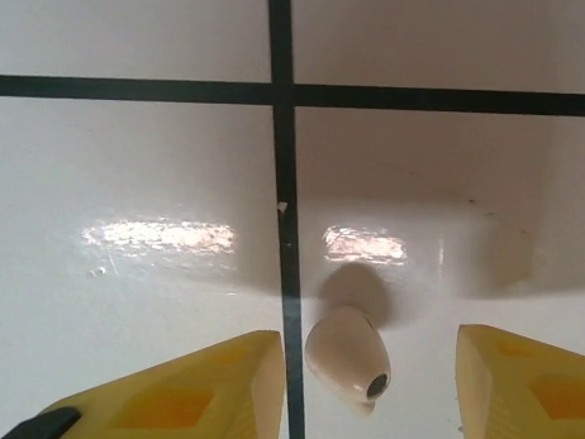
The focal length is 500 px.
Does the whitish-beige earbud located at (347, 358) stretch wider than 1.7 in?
nope
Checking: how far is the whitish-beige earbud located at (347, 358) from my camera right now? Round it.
around 10 cm
